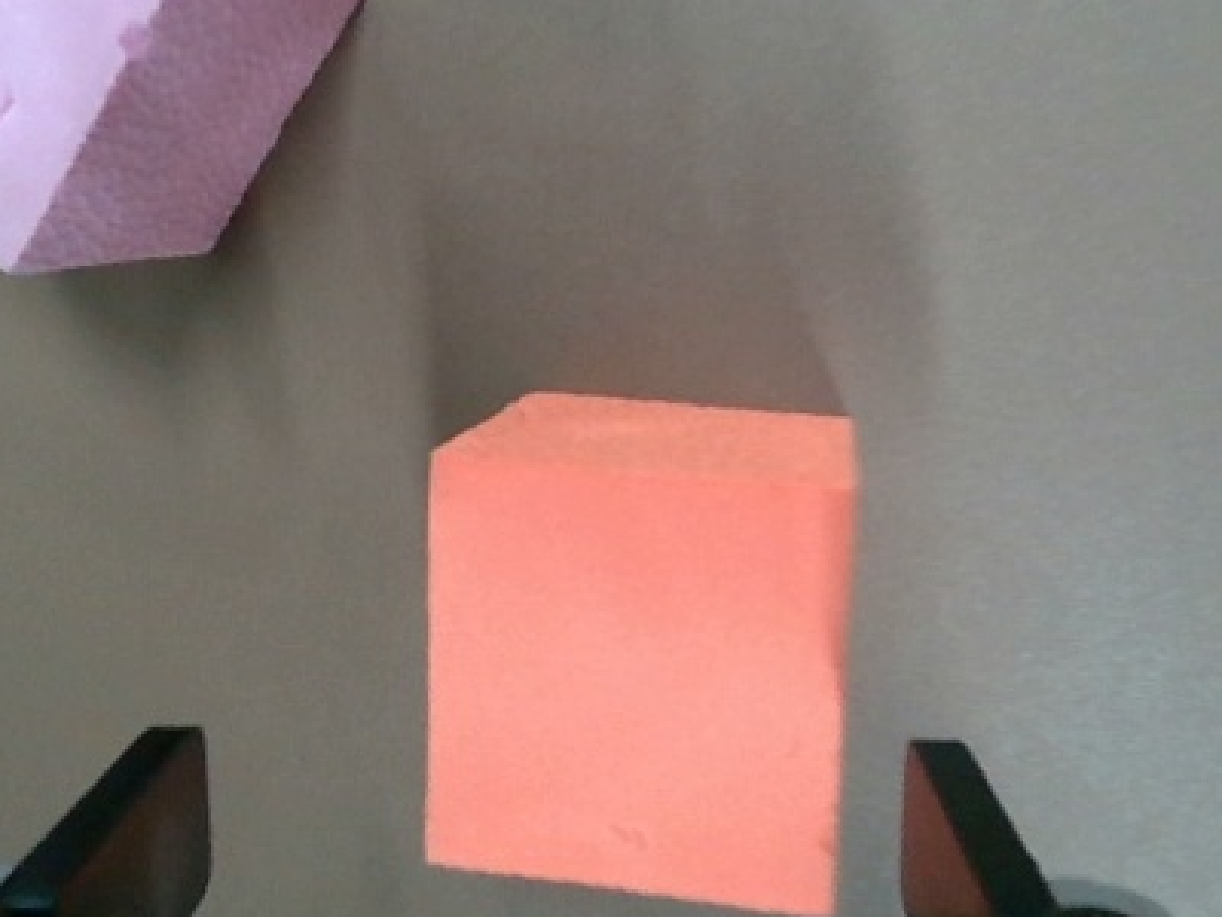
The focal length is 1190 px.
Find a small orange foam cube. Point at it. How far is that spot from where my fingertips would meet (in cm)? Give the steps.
Where the fingertips would meet: at (558, 800), depth: about 16.4 cm
Small orange foam cube: at (640, 560), depth: about 16.1 cm
Forward = object depth - fingertip depth = 16.1 - 16.4 = -0.3 cm
Right of the fingertips: about 1.1 cm
Down from the fingertips: about -3.4 cm
Total distance = sqrt(forward^2 + right^2 + down^2) = sqrt((-0.3)^2 + 1.1^2 + (-3.4)^2) = 3.6 cm
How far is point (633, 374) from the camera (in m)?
0.218
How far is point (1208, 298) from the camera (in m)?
0.200
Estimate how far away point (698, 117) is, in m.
0.210
